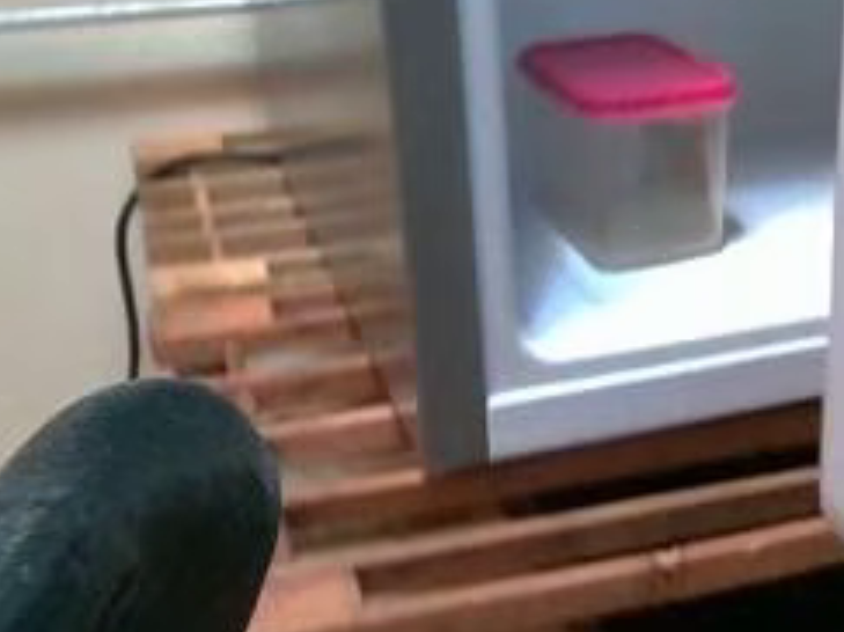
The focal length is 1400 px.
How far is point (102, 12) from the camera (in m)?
0.754
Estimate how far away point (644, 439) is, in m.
0.473
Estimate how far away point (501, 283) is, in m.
0.436
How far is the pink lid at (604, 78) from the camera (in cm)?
51.5
